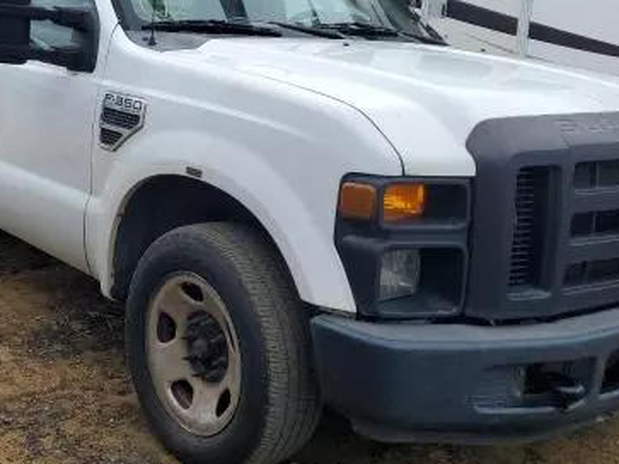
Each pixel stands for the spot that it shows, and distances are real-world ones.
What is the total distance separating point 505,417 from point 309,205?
81cm

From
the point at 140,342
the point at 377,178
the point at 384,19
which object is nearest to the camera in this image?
the point at 377,178

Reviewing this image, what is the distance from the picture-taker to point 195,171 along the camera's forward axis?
3118mm

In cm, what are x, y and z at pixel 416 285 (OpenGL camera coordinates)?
(30, -15, -276)

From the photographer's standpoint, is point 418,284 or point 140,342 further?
point 140,342

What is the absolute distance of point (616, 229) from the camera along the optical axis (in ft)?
9.78

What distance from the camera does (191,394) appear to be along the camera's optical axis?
3.30 metres

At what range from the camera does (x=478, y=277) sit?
270cm

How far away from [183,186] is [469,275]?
3.89 ft

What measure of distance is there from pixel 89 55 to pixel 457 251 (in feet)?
5.71

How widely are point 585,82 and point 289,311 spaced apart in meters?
1.35

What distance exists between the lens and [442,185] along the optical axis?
8.72 ft

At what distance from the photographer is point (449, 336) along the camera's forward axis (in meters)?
2.66

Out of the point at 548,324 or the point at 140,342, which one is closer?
the point at 548,324

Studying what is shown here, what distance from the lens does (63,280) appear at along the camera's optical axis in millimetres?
5181

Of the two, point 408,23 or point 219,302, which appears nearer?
point 219,302

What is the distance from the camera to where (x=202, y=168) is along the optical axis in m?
3.08

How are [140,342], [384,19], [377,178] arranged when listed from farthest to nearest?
[384,19] > [140,342] > [377,178]

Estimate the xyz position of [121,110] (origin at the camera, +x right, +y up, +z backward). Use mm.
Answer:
(-699, 454, -3468)

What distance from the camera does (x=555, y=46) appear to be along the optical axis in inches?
245

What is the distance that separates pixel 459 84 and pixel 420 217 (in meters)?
0.56

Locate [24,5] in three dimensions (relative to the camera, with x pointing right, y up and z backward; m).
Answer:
(-1.02, 0.81, -3.30)

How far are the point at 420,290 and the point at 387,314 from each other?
5.8 inches
